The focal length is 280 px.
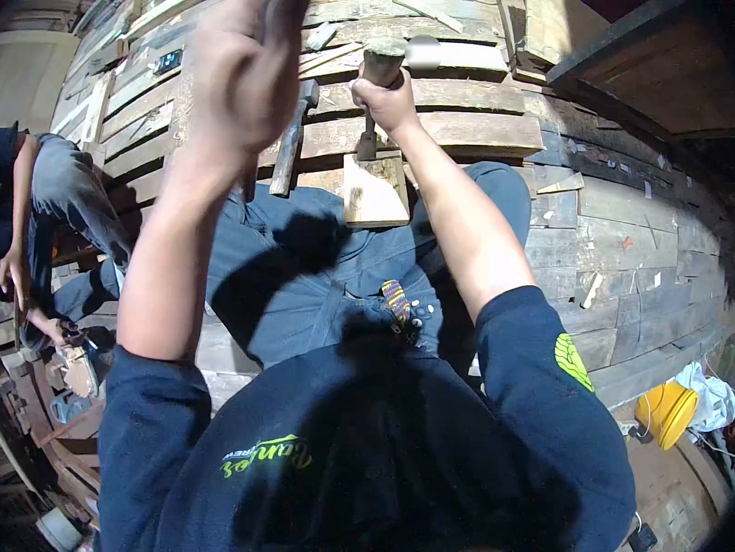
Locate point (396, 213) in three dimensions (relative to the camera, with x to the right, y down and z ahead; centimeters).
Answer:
(4.8, -10.2, 45.5)

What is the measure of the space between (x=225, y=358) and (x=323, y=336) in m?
0.380

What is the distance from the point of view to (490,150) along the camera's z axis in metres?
0.517

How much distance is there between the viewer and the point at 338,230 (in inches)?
20.08

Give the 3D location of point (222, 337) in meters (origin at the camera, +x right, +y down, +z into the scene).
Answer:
(-0.363, 0.154, 0.636)

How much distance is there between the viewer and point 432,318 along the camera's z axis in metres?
0.430

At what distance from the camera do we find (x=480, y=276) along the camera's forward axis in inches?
10.94

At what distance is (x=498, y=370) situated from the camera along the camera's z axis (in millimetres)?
225

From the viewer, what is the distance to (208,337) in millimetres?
649

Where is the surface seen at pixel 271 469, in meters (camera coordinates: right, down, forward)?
(-0.063, 0.131, 0.150)

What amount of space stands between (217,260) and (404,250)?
29.6 centimetres

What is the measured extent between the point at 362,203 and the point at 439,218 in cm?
18.5

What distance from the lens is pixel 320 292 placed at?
45.1cm

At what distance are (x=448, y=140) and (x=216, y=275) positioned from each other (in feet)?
1.587

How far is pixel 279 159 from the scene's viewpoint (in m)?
0.459

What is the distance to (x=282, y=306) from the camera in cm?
42.9

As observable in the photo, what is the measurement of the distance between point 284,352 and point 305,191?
0.976ft
